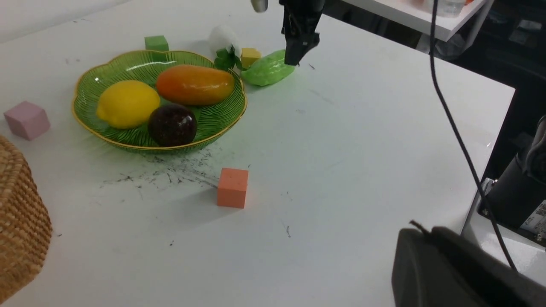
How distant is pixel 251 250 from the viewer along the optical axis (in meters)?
0.439

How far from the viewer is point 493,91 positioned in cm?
74.9

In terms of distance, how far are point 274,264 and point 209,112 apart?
0.264m

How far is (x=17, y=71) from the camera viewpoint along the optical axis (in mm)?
615

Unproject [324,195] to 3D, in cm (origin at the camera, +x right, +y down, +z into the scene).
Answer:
(6.4, 4.9, 50.6)

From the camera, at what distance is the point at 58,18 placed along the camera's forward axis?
749 millimetres

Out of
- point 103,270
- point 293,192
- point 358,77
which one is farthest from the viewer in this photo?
point 358,77

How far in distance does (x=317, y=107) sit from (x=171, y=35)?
0.335 meters

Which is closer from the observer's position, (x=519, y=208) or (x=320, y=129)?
(x=519, y=208)

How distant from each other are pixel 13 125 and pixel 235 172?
11.98 inches

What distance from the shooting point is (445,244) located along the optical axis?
103 mm

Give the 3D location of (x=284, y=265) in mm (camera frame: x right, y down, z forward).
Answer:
(9, 120, 431)

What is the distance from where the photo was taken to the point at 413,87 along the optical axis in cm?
72.4

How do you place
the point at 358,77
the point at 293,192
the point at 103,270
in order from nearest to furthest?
the point at 103,270, the point at 293,192, the point at 358,77

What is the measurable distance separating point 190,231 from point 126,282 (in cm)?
8.6

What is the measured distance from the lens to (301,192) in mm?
505

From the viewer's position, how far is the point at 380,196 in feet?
1.689

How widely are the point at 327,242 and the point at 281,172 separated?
121 mm

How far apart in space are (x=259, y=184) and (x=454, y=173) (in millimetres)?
289

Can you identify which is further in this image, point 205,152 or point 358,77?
point 358,77

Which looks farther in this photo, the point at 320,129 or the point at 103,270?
the point at 320,129

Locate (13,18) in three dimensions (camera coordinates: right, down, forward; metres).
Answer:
(-0.465, -0.247, 0.681)

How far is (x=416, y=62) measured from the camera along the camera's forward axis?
79.9 cm
